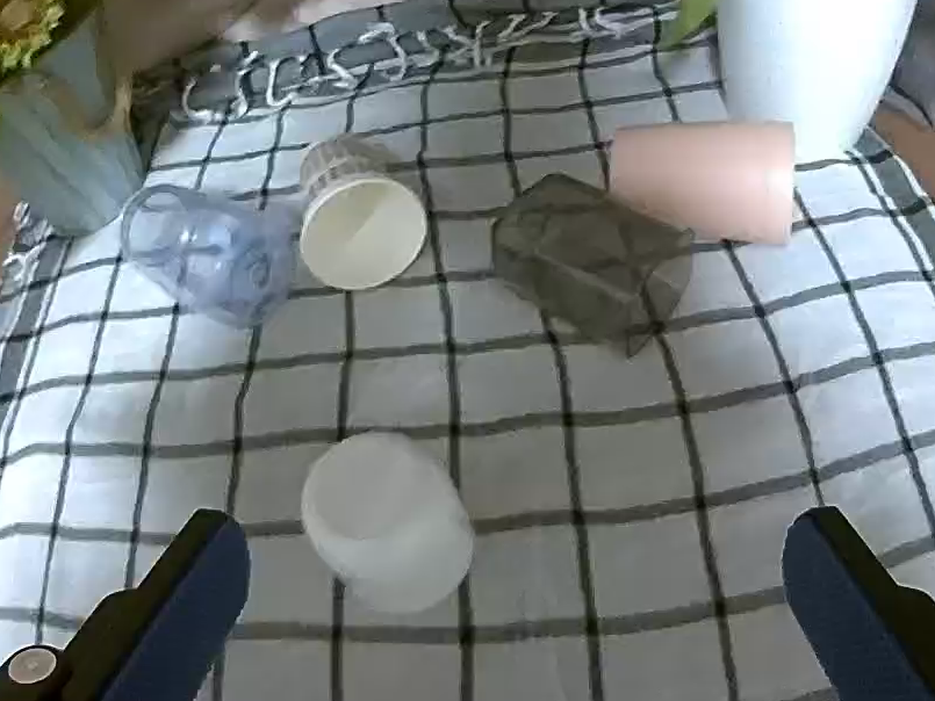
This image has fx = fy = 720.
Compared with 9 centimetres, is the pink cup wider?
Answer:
Nope
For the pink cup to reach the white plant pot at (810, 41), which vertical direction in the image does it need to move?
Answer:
Up
